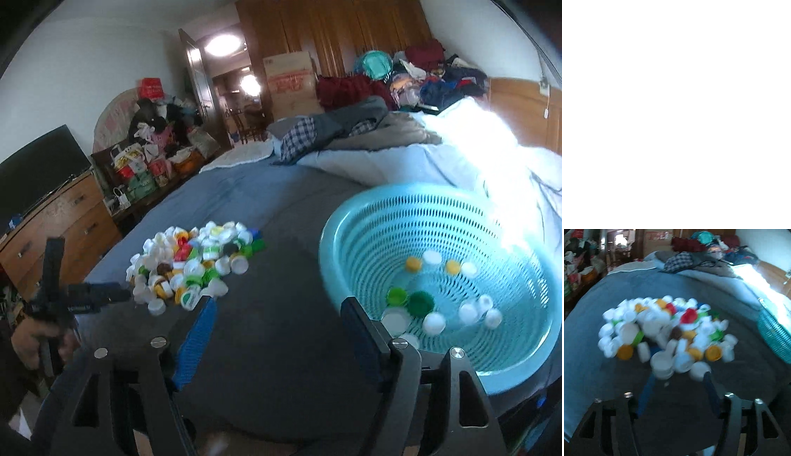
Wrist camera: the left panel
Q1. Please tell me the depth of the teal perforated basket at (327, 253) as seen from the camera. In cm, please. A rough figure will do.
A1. The teal perforated basket at (327, 253) sits about 22 centimetres away.

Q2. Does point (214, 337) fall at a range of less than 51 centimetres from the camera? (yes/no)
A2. yes

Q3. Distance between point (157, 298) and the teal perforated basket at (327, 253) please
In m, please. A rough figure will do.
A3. Estimated: 0.30 metres.

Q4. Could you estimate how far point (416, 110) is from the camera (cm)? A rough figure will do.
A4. Point (416, 110) sits about 115 centimetres away.

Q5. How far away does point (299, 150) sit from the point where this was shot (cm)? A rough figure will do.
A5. Estimated at 81 centimetres.

